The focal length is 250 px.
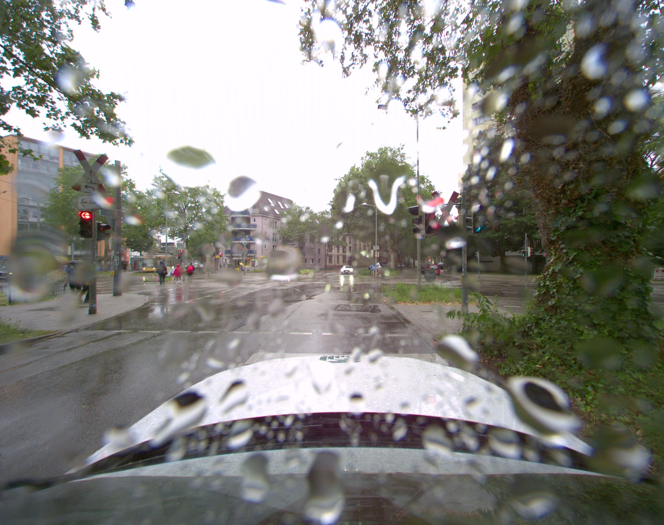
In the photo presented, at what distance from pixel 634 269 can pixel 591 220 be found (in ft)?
16.9

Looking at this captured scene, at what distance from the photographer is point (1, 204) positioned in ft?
141

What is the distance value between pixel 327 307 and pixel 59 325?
23.1ft

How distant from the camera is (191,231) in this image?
37102mm

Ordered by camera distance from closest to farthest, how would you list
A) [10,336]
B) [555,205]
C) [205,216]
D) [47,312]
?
[10,336]
[47,312]
[555,205]
[205,216]

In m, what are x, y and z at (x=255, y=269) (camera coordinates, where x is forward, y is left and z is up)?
(45.47, 14.95, -1.46)

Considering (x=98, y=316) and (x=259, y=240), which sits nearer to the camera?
(x=98, y=316)

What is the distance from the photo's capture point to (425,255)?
715 centimetres

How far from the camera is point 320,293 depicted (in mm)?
11675

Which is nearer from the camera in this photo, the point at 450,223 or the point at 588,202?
the point at 450,223

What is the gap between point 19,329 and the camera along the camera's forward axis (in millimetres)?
5416

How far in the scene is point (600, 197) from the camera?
75.6 ft

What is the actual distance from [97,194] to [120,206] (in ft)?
2.12

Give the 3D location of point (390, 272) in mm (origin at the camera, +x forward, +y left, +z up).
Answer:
(32163, -6992, -1498)

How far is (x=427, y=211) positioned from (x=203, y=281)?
20.7 m

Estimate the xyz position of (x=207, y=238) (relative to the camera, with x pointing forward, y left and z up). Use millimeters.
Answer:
(34094, 17776, 3108)

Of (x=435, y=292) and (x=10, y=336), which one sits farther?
(x=435, y=292)

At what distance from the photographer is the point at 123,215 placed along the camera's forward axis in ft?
26.3

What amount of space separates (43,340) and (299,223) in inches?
1934

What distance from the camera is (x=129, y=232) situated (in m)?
8.28

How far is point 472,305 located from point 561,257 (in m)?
40.9

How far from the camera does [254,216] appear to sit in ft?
176

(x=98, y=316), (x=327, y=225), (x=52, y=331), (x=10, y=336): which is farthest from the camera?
(x=327, y=225)
